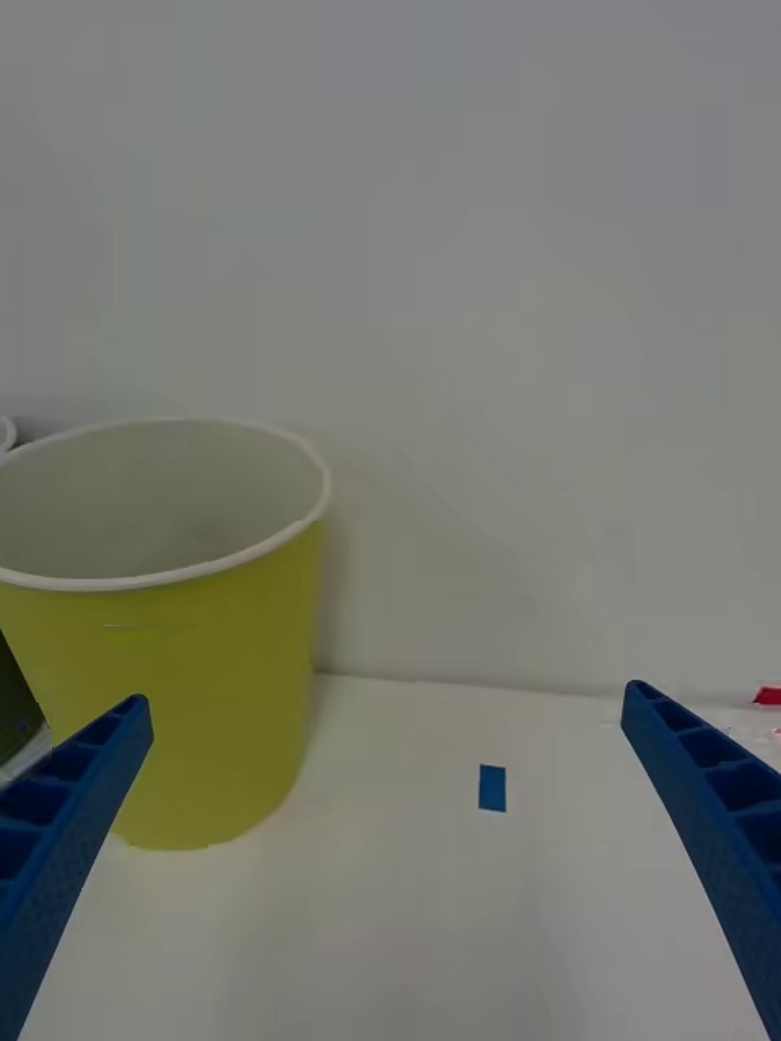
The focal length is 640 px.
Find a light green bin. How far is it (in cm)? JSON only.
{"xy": [197, 701], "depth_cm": 33.7}
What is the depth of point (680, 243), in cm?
36.9
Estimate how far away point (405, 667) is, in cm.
56.0
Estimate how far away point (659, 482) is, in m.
0.446
